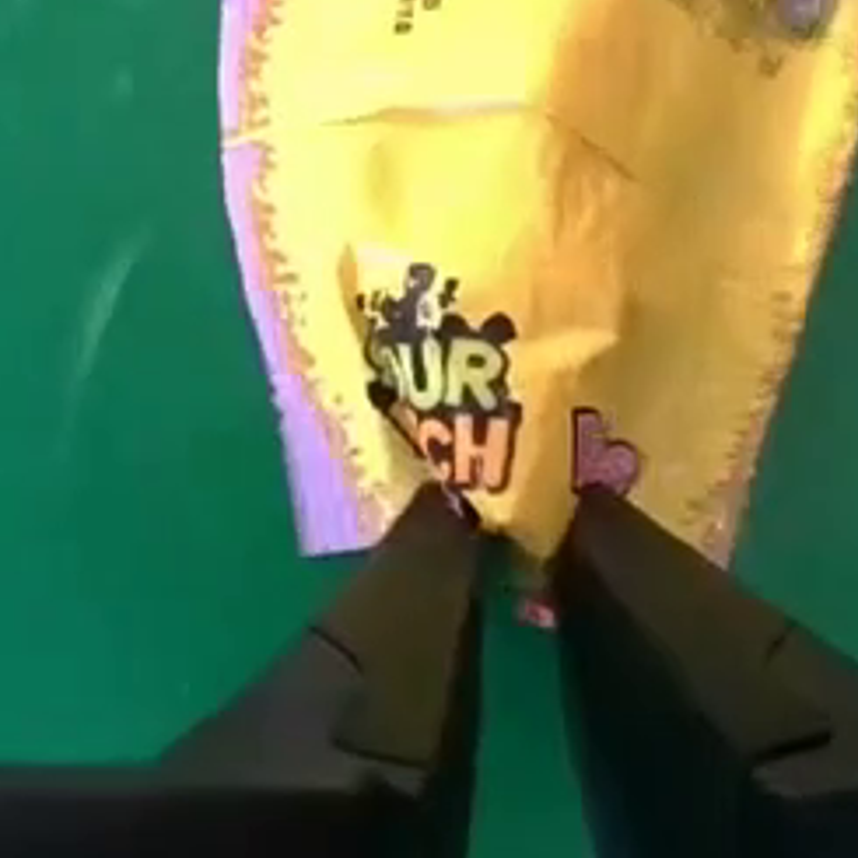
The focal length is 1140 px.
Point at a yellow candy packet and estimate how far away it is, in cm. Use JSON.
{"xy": [548, 40], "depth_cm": 9.9}
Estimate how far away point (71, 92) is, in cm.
12.1
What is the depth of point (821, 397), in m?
0.121
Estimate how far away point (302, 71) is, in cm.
10.8
